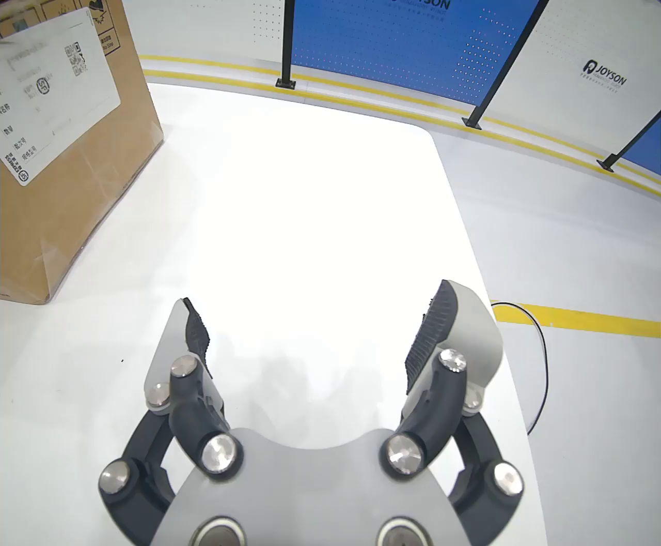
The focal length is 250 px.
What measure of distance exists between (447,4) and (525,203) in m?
1.303

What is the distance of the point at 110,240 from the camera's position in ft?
0.705

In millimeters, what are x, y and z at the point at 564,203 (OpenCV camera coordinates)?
(1511, -418, 1519)

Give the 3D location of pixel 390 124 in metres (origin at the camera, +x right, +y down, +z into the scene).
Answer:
(0.101, -0.233, 0.396)

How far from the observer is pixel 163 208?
242mm

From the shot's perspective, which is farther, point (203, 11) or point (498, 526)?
point (203, 11)

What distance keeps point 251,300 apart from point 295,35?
2.105m

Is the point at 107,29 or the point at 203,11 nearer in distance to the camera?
the point at 107,29

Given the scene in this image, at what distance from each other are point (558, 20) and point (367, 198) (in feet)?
7.539

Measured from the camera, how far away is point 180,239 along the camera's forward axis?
227mm

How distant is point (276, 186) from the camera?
281 mm

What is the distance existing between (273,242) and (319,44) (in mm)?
2032

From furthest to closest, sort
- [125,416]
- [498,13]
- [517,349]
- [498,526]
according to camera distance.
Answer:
[498,13] > [517,349] > [125,416] > [498,526]

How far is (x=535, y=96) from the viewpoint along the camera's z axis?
1.748 meters

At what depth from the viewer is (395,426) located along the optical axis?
0.174m

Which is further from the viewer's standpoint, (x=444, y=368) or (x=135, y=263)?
(x=135, y=263)

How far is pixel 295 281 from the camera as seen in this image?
8.75 inches

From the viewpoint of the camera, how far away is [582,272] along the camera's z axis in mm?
1196

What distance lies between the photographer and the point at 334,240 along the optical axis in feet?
0.832

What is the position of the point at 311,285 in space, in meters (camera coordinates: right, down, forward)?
(-0.015, 0.015, 0.222)

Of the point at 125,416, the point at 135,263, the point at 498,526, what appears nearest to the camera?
the point at 498,526

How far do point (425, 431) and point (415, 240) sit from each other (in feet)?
0.756

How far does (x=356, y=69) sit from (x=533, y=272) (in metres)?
1.742
